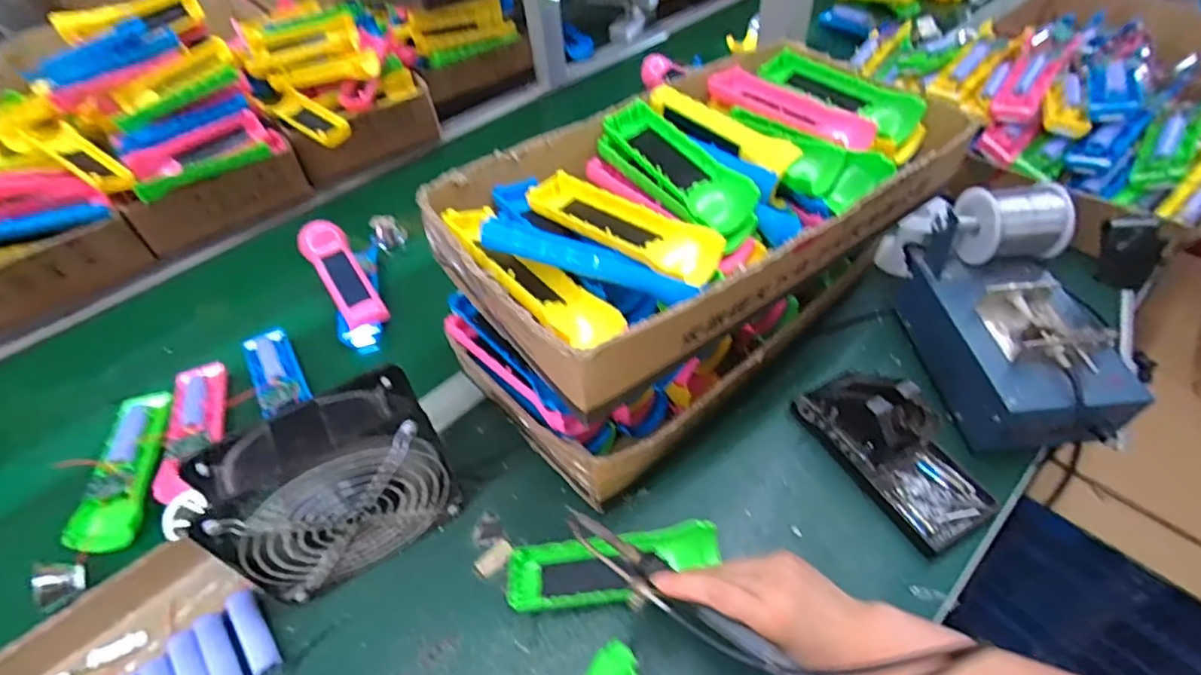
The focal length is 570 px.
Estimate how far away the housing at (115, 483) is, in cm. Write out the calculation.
Edge pixels: (165, 391), (89, 554)
Real size ≈ 16.4 cm
Size in the image = √((165 - 89)² + (554 - 391)²) = 180 px
Distance = focal length · real size / size in the image = 570 · 16.4 / 180 = 51.9 cm
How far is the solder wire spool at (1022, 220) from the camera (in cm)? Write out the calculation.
Edge pixels: (958, 227), (1076, 221)
Real size ≈ 10.8 cm
Size in the image = √((1076 - 958)² + (227 - 221)²) = 118 px
Distance = focal length · real size / size in the image = 570 · 10.8 / 118 = 52.2 cm
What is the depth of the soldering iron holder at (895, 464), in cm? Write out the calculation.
Edge pixels: (836, 377), (976, 529)
Real size ≈ 17.0 cm
Size in the image = √((976 - 836)² + (529 - 377)²) = 207 px
Distance = focal length · real size / size in the image = 570 · 17.0 / 207 = 46.8 cm
